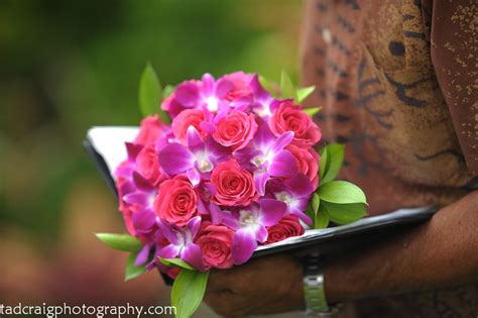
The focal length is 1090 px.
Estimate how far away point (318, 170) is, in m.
0.992
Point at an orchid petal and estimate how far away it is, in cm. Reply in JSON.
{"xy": [243, 245], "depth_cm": 96.9}
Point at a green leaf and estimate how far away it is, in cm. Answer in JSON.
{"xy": [151, 94], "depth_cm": 113.0}
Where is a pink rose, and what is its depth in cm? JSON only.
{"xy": [294, 123], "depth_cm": 100.5}
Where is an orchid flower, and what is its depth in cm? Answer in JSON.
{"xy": [268, 156], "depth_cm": 97.6}
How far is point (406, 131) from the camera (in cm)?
103.9
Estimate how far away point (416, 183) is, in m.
1.083
